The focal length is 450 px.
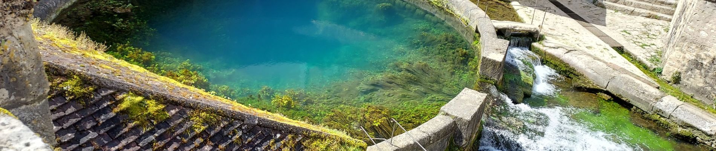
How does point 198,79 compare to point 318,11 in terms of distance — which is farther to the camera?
point 318,11

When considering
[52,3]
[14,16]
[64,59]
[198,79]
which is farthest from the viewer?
[52,3]

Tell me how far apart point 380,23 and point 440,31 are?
1713 mm

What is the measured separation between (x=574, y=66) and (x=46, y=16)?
11.1 meters

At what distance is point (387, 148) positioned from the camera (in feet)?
17.8

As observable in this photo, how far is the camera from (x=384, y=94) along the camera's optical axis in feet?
26.4

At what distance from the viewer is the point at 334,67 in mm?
9438

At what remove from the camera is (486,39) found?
357 inches

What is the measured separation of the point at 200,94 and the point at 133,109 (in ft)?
4.23

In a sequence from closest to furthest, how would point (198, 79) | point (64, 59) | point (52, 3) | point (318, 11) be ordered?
point (64, 59)
point (198, 79)
point (52, 3)
point (318, 11)

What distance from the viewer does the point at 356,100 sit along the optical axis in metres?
7.79

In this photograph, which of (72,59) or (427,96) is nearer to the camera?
(72,59)

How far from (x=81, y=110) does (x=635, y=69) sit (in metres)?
10.1

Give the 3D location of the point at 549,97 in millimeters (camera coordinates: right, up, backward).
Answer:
(3857, -452, -9109)

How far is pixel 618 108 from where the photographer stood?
29.5 feet

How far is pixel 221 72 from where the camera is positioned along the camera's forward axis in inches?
342

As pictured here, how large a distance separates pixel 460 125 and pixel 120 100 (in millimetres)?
4295

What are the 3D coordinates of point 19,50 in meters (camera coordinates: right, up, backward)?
(-1.69, 0.12, -2.25)

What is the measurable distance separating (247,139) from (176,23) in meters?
7.24

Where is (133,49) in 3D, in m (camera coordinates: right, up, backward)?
(-4.36, 0.51, -8.80)

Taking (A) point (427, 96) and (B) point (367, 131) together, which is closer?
(B) point (367, 131)

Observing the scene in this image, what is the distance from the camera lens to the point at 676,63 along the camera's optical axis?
9000mm

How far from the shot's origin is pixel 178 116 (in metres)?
4.55
